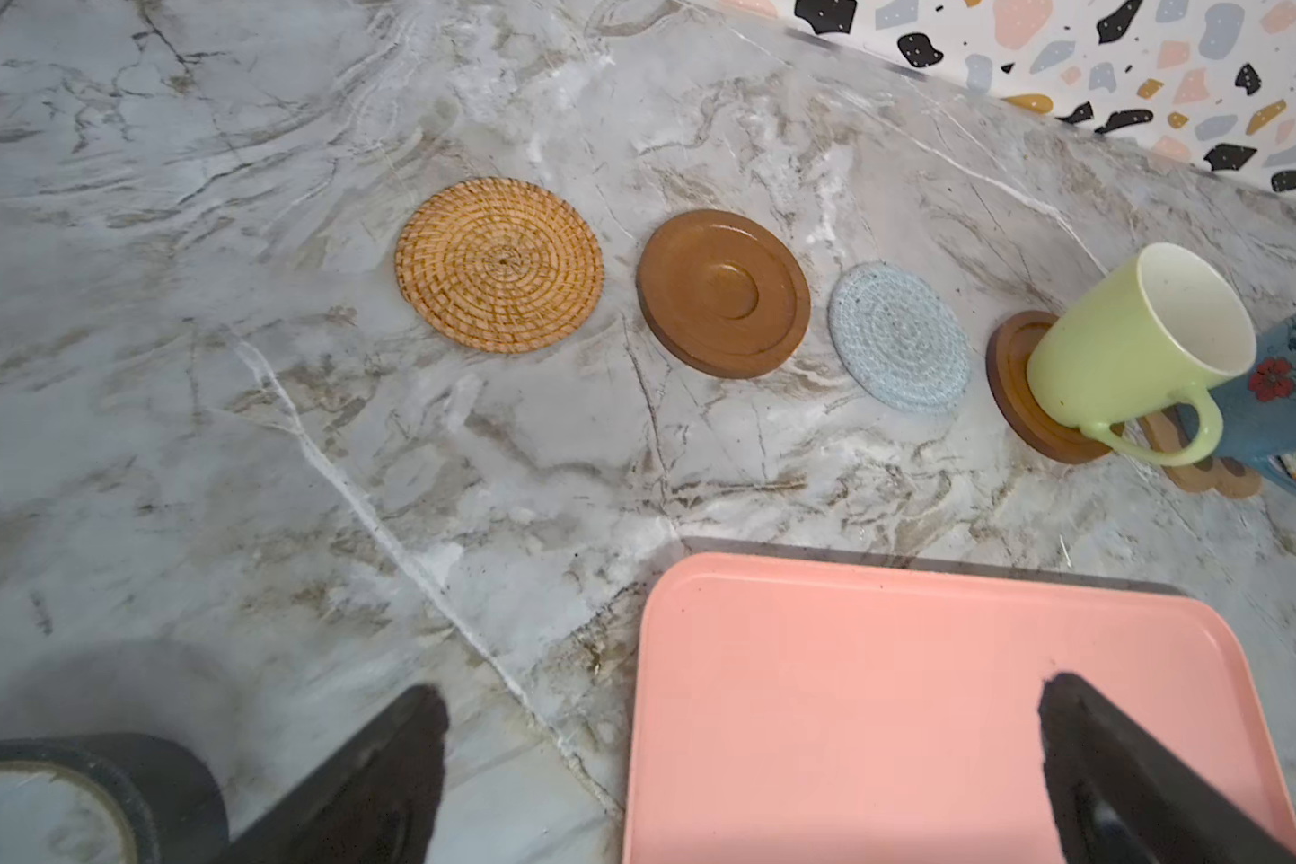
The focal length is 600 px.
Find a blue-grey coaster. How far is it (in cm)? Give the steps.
Location: (896, 333)
Endpoints: (844, 277), (956, 405)
Apparent size = √((956 - 844)² + (405 - 277)²) = 170 px
Actual size ≈ 10.8 cm
Depth = focal length × actual size / apparent size = 600 × 10.8 / 170 = 38.1 cm
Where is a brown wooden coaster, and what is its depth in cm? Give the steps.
Location: (723, 292)
Endpoints: (650, 240), (795, 349)
Apparent size = √((795 - 650)² + (349 - 240)²) = 181 px
Actual size ≈ 10.7 cm
Depth = focal length × actual size / apparent size = 600 × 10.7 / 181 = 35.5 cm
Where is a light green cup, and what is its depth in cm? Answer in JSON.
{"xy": [1154, 337], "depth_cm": 32.9}
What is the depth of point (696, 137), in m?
0.43
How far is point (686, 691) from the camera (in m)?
0.28
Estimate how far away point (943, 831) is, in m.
0.29
